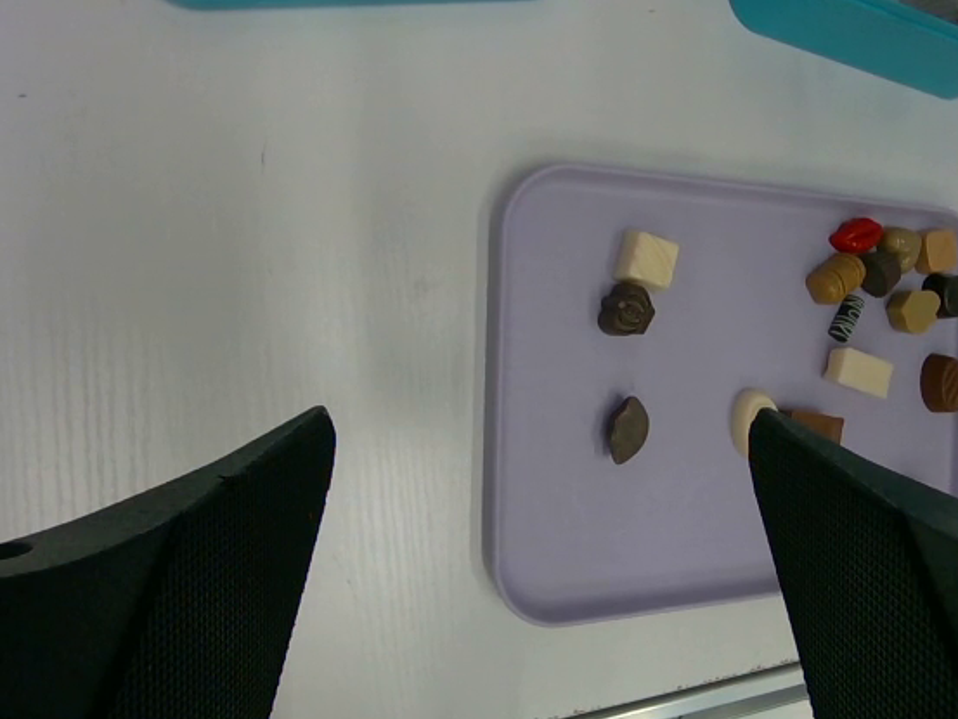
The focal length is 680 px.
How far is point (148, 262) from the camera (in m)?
0.266
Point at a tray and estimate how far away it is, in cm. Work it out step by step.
Pixel: (591, 537)
Opposite edges: (722, 600), (738, 184)
Size in the image = sqrt((738 - 722)^2 + (600 - 184)^2) = 416 px
Real size: about 22.2 cm
Depth = focal length * real size / size in the image = 680 * 22.2 / 416 = 36.3 cm
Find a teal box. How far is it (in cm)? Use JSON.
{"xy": [790, 0], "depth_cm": 33.3}
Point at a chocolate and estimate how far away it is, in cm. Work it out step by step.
Pixel: (626, 316)
Opposite edges: (601, 309), (653, 309)
Size in the image = 653 - 601 = 52 px
Real size: about 2.5 cm
Depth = focal length * real size / size in the image = 680 * 2.5 / 52 = 32.7 cm
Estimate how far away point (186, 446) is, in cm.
27.3
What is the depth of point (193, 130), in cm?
27.1
